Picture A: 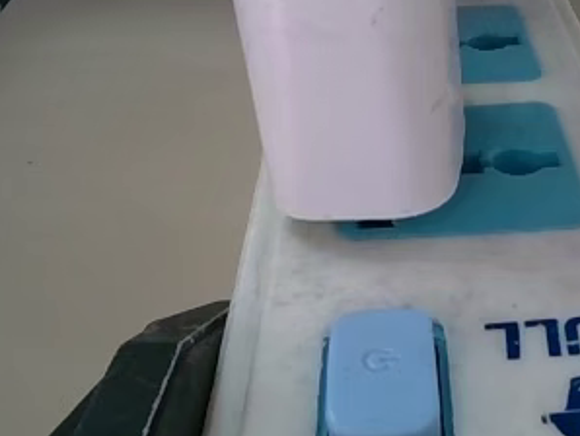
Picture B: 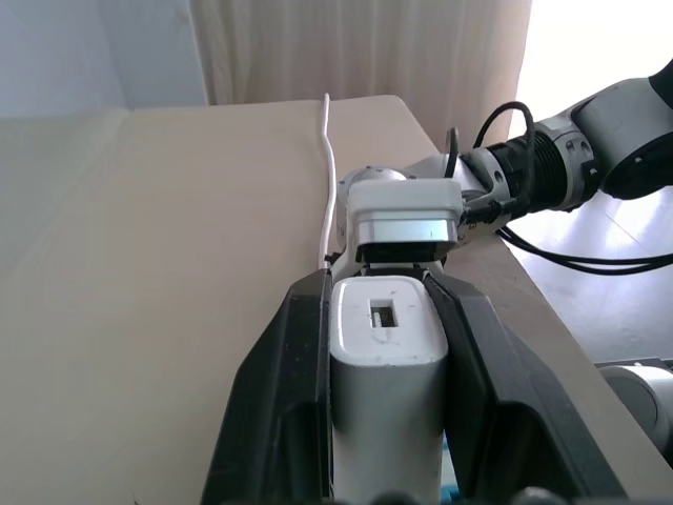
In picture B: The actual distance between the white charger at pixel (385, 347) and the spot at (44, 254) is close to 38.1 cm.
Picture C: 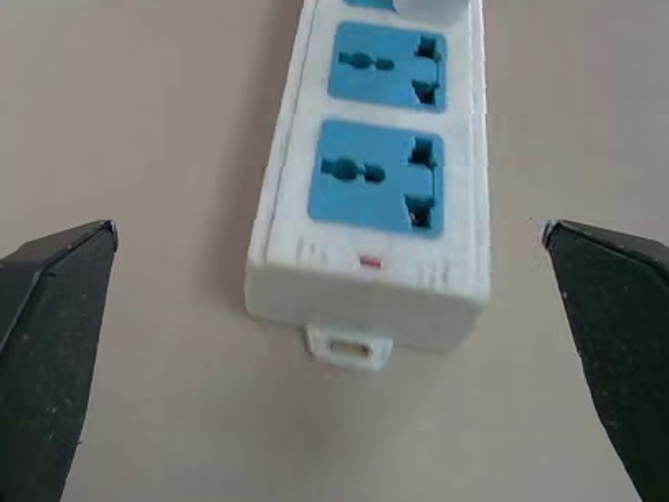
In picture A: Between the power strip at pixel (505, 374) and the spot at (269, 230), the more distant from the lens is the spot at (269, 230).
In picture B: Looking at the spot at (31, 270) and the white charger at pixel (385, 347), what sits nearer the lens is the white charger at pixel (385, 347).
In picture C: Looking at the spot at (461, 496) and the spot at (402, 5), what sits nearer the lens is the spot at (461, 496).
